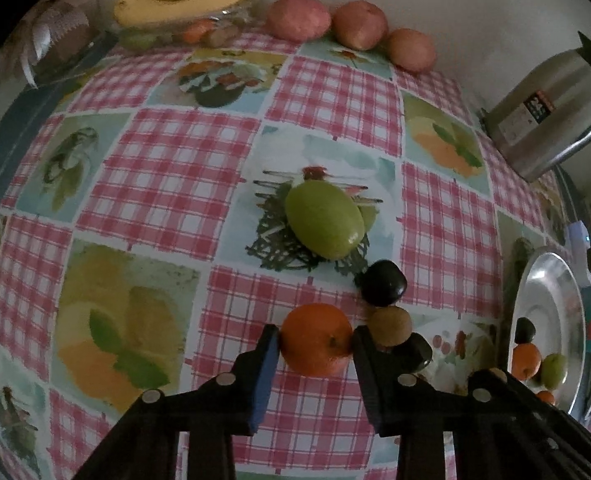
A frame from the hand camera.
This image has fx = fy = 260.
extra depth of pixel (221,215) over pixel (338,397): 2.9 centimetres
nearest to cam (the desk at (176,171)|the orange at (316,339)): the orange
dist the orange at (316,339) to pixel (379,331): 4.6 centimetres
pixel (317,111) z distance from camera: 20.3 centimetres
Euclidean pixel (221,215)–the desk at (176,171): 5.2 centimetres
line length pixel (216,337) to pixel (281,438): 7.4 centimetres
